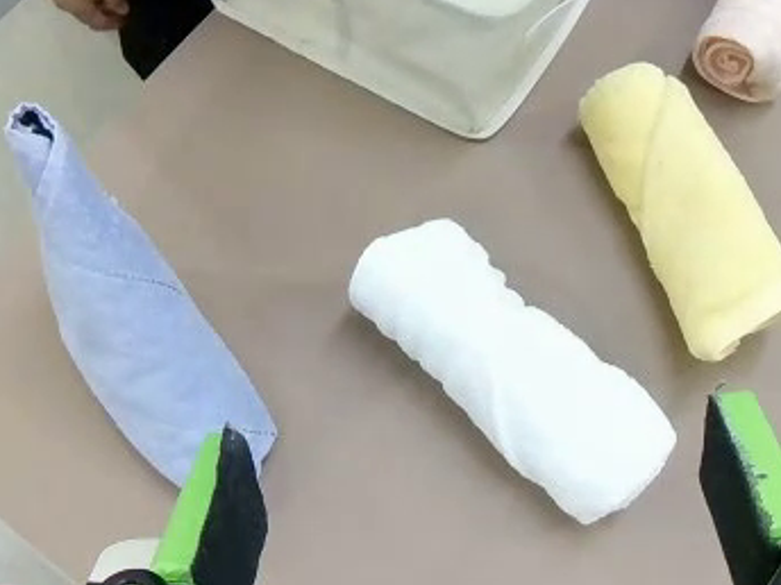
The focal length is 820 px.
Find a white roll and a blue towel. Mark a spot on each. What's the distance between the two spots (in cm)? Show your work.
White roll: at (568, 420), depth ~ 45.6 cm
Blue towel: at (139, 341), depth ~ 44.3 cm
Difference across the image ~ 24.9 cm
Depth difference = 45.6 - 44.3 = 1.3 cm
Total distance = sqrt(difference across the image**2 + depth difference**2) = sqrt(24.9**2 + 1.3**2) = 24.9 cm
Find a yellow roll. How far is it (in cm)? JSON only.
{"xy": [716, 255], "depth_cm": 51.1}
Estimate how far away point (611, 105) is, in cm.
57.8
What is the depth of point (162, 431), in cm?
46.3
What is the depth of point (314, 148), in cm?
62.5
